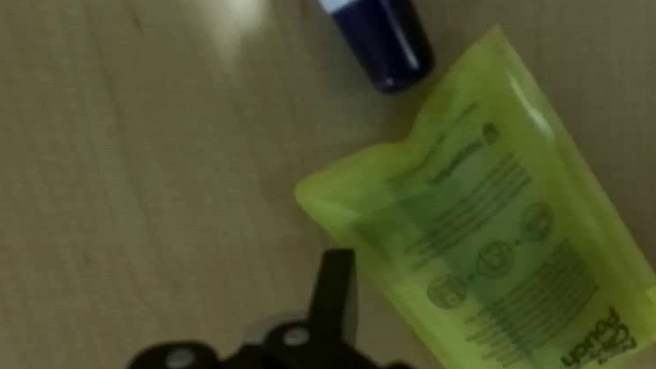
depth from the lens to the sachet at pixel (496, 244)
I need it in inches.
~6.1 in

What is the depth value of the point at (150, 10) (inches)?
~6.1 in

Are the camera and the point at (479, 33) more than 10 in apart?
no

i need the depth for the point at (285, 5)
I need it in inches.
~6.1 in

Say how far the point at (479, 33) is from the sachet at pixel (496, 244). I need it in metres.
~0.052 m

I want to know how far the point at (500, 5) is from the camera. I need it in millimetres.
~156 mm

